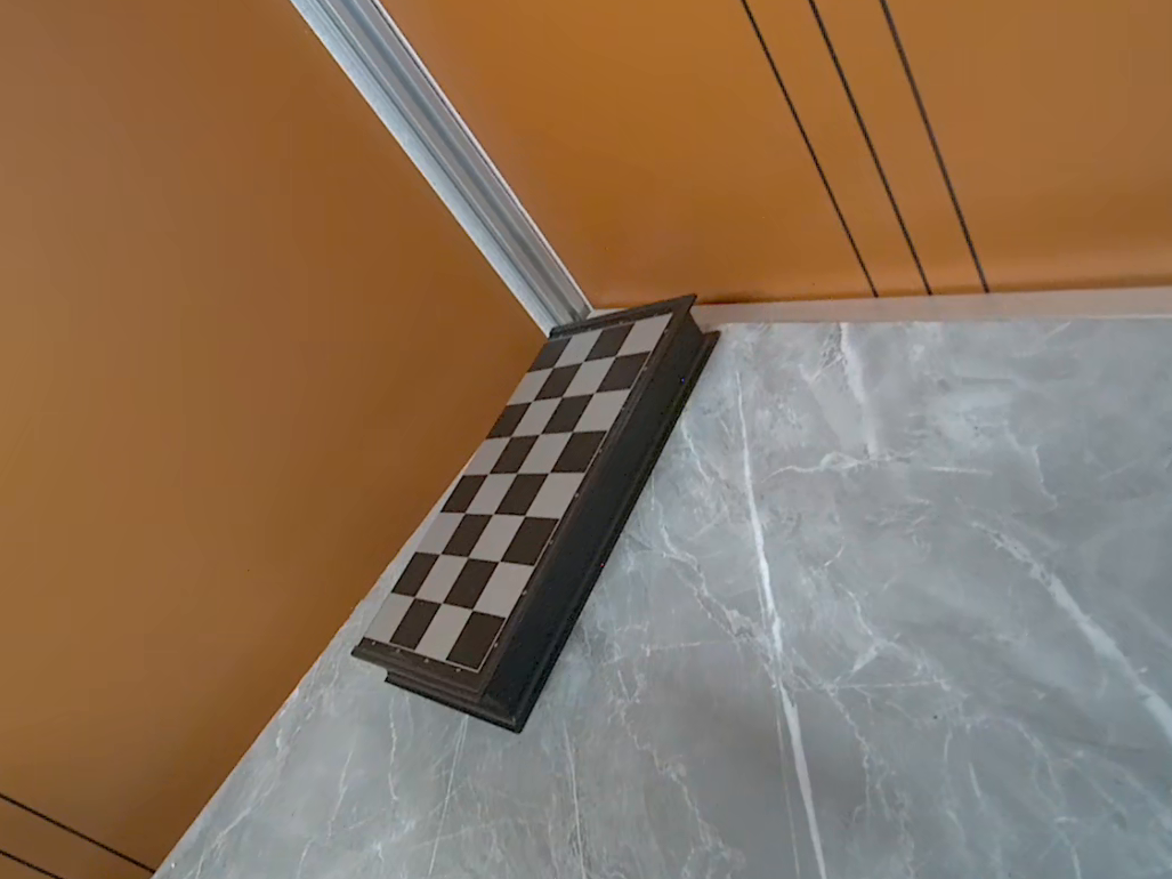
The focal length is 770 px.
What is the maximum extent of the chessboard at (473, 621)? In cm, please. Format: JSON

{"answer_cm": 31.5}

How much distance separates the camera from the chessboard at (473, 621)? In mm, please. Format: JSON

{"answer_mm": 490}

